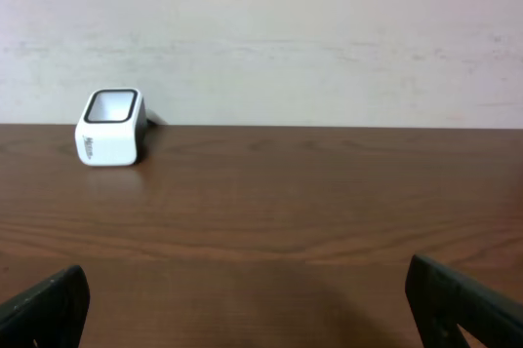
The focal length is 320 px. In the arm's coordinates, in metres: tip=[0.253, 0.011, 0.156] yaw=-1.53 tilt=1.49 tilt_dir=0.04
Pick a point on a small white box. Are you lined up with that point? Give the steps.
Small white box: pixel (111, 125)
Spot straight below the gripper: below the picture
Offset right in the picture ≈ -0.188 m
Offset up in the picture ≈ 0.367 m
Picture right, in the arm's axes = (cos(yaw), sin(yaw)) = (cos(-1.53), sin(-1.53)) = (0.041, -0.999)
Picture up, in the arm's axes = (-sin(yaw), cos(yaw)) = (0.999, 0.041)
Move = offset right · picture right + offset up · picture up = -0.188 · (0.041, -0.999) + 0.367 · (0.999, 0.041) = (0.359, 0.203) m
New position = tip + move = (0.253, 0.011) + (0.359, 0.203) = (0.612, 0.214) m
Distance to move = √(0.359² + 0.203²) = 0.412 m
Lined up (within 0.02 m)? 0.412 ≥ 0.02, so no
